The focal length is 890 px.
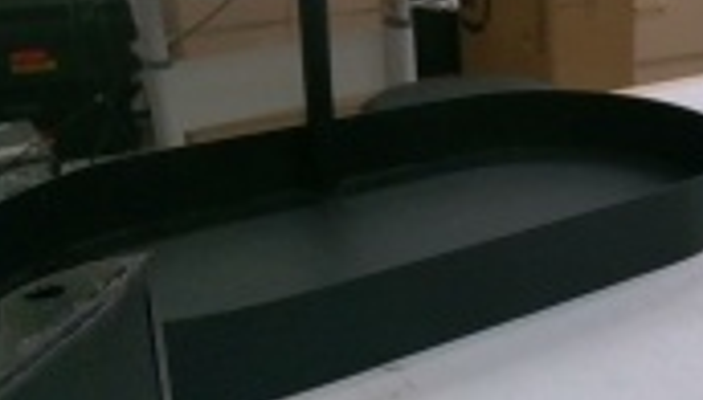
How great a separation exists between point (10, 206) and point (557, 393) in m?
0.21

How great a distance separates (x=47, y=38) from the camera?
2.70 meters

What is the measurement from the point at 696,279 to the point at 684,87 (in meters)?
0.28

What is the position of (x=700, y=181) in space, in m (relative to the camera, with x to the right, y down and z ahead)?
(0.123, -0.007, 0.297)

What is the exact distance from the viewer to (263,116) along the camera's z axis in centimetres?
197.5

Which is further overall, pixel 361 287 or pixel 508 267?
pixel 508 267

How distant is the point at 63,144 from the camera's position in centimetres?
281.9

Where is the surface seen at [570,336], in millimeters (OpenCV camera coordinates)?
(67, 42, 265)

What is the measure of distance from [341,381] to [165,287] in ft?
0.32

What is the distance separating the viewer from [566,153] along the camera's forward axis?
16.70 inches

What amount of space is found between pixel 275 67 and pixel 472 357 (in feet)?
5.71

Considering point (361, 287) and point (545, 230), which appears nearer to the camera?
point (361, 287)

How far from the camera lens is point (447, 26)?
2.78 m

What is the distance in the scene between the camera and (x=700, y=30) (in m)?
3.12

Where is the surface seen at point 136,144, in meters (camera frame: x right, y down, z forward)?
(-0.636, -0.164, 2.872)

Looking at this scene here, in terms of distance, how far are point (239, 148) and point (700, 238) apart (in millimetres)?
192

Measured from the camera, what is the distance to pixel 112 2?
2678mm

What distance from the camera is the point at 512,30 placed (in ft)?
8.29

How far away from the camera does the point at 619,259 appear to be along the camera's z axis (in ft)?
0.95

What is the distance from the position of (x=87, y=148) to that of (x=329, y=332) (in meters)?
2.71
